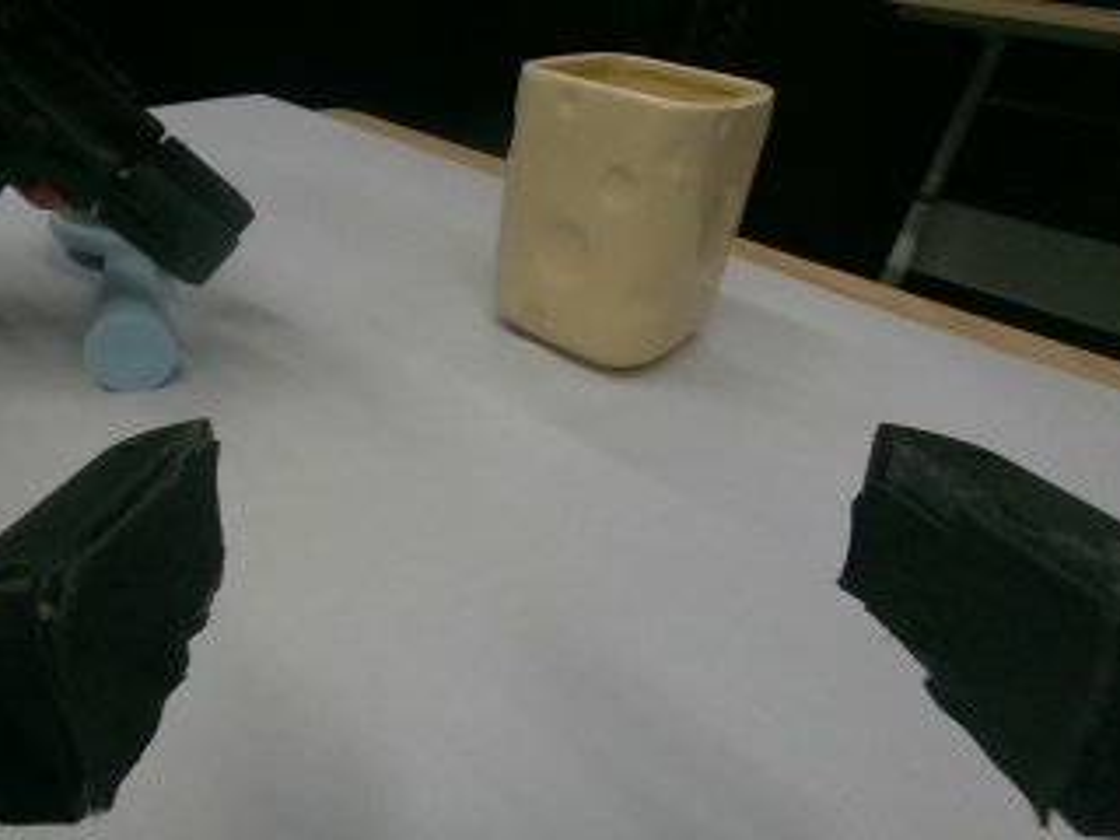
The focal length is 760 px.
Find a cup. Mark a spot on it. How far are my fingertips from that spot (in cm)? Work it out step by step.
Where the fingertips would meet: at (517, 463), depth ~ 11.2 cm
Cup: at (642, 131), depth ~ 26.7 cm
Forward = object depth - fingertip depth = 26.7 - 11.2 = 15.5 cm
Right of the fingertips ~ 5.6 cm
Down from the fingertips ~ -10.8 cm
Straight-line distance = sqrt(forward**2 + right**2 + down**2) = sqrt(15.5**2 + 5.6**2 + (-10.8)**2) = 19.7 cm
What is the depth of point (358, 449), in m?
0.266
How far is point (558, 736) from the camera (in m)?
0.180
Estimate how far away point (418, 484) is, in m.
0.253
